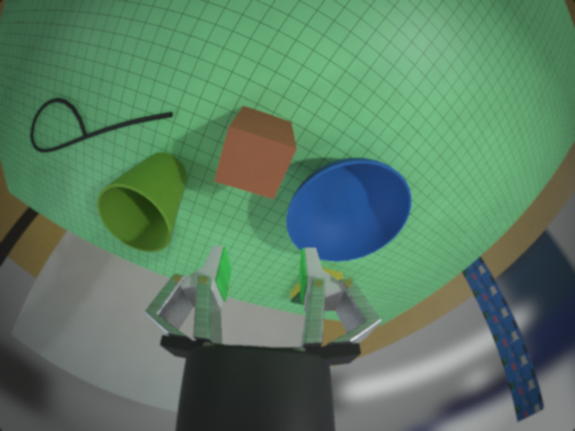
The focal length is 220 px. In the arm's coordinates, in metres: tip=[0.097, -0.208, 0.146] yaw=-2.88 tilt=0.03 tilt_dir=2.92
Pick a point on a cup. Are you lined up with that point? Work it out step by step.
Cup: pixel (138, 211)
Where the gripper would land: (269, 160)
Error right in the image ≈ -0.152 m
Error up in the image ≈ -0.035 m
Image right, in the arm's axes = (cos(yaw), sin(yaw)) = (cos(-2.88), sin(-2.88)) = (-0.966, -0.259)
Image up, in the arm's axes = (-sin(yaw), cos(yaw)) = (0.259, -0.966)
Move = error right * image right + error up * image up = -0.152 * (-0.966, -0.259) + (-0.035) * (0.259, -0.966) = (0.138, 0.073) m
Target = tip + move = (0.097, -0.208) + (0.138, 0.073) = (0.235, -0.135) m
Distance to move = sqrt(0.138^2 + 0.073^2) = 0.156 m
Lined up (within 0.02 m)? 0.156 >= 0.02, so no
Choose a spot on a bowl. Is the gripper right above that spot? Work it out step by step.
Bowl: pixel (349, 208)
Where the gripper would land: (269, 160)
Error right in the image ≈ 0.100 m
Error up in the image ≈ -0.063 m
Image right, in the arm's axes = (cos(yaw), sin(yaw)) = (cos(-2.88), sin(-2.88)) = (-0.966, -0.259)
Image up, in the arm's axes = (-sin(yaw), cos(yaw)) = (0.259, -0.966)
Move = error right * image right + error up * image up = 0.100 * (-0.966, -0.259) + (-0.063) * (0.259, -0.966) = (-0.113, 0.035) m
Target = tip + move = (0.097, -0.208) + (-0.113, 0.035) = (-0.016, -0.173) m
Distance to move = sqrt((-0.113)^2 + 0.035^2) = 0.118 m
Lined up (within 0.02 m)? 0.118 >= 0.02, so no
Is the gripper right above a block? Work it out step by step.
Block: pixel (256, 153)
Where the gripper would land: (269, 160)
Error right in the image ≈ -0.007 m
Error up in the image ≈ 0.040 m
Image right, in the arm's axes = (cos(yaw), sin(yaw)) = (cos(-2.88), sin(-2.88)) = (-0.966, -0.259)
Image up, in the arm's axes = (-sin(yaw), cos(yaw)) = (0.259, -0.966)
Move = error right * image right + error up * image up = -0.007 * (-0.966, -0.259) + 0.040 * (0.259, -0.966) = (0.017, -0.037) m
Target = tip + move = (0.097, -0.208) + (0.017, -0.037) = (0.114, -0.245) m
Distance to move = sqrt(0.017^2 + (-0.037)^2) = 0.041 m
Lined up (within 0.02 m)? 0.041 >= 0.02, so no
